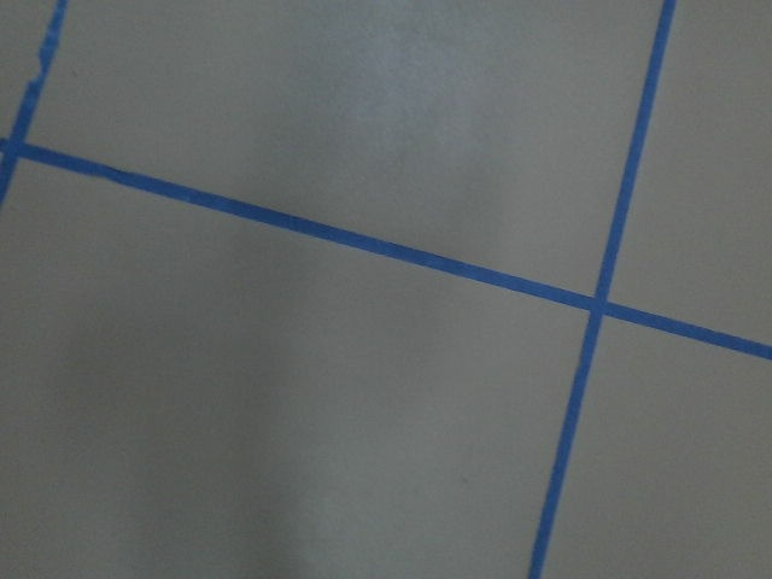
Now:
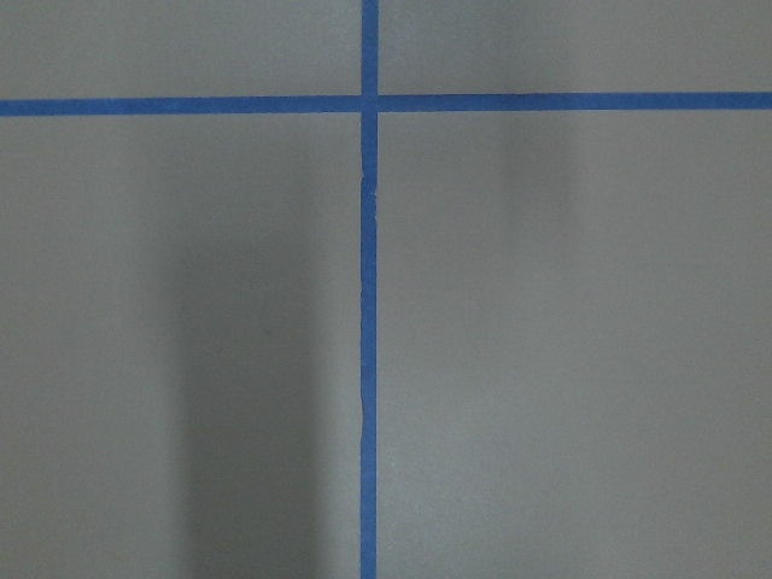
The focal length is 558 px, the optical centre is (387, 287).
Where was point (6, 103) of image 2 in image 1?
[285, 215]
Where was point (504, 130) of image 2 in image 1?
[698, 356]
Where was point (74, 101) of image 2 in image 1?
[349, 233]
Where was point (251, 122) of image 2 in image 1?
[498, 294]
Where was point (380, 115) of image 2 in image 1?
[604, 317]
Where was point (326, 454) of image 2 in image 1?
out of view
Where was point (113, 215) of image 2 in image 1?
[356, 342]
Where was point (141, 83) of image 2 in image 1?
[413, 235]
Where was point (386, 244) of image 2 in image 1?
[585, 427]
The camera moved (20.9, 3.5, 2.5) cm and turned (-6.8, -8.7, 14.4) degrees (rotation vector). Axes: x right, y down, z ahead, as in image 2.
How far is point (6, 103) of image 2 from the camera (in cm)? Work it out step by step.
In image 1: (285, 215)
Lens distortion: small
Without the rotation = (285, 215) rotated by (6.8, 8.7, -14.4) degrees = (346, 166)
Shift in x = 346 - 6 = 340 px
Pixels from centre = 346 - 387 = -41 px
Depth = (focal length * move right - pixels from centre * move ahead) / shift = (558 * 20.9 - (-41) * 2.5) / 340 = (11662.2 - (-102.5)) / 340 = 11764.7 / 340 = 34.6 cm
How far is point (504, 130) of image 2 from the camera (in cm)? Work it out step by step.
In image 1: (698, 356)
Lens distortion: small
Without the rotation = (698, 356) rotated by (6.8, 8.7, -14.4) degrees = (820, 195)
Shift in x = 820 - 504 = 316 px
Pixels from centre = 820 - 387 = 433 px
Depth = (focal length * move right - pixels from centre * move ahead) / shift = (558 * 20.9 - 433 * 2.5) / 316 = (11662.2 - 1082.5) / 316 = 10579.7 / 316 = 33.5 cm
